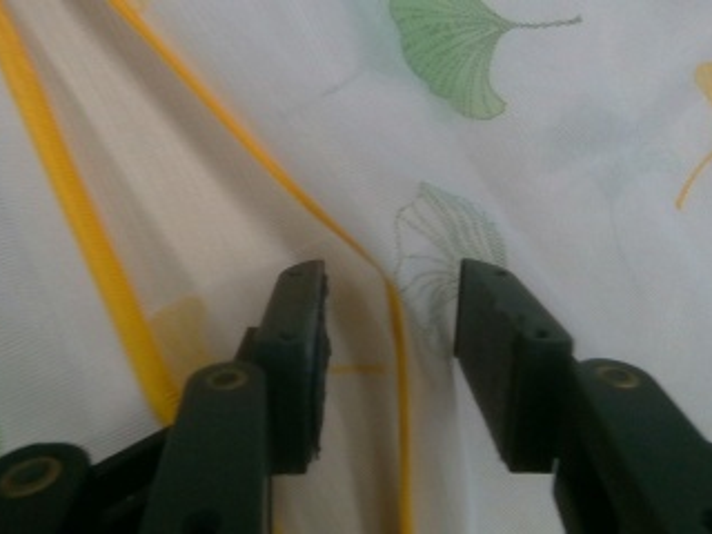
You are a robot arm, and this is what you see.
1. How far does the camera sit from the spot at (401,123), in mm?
roughly 138 mm
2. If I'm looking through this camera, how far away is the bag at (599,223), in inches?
roughly 6.1 in
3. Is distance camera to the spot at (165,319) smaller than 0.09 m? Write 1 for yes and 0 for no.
0
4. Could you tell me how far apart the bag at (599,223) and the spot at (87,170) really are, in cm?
roughly 14.7 cm
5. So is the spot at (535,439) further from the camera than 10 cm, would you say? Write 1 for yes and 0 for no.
0
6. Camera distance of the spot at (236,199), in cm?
roughly 12.2 cm
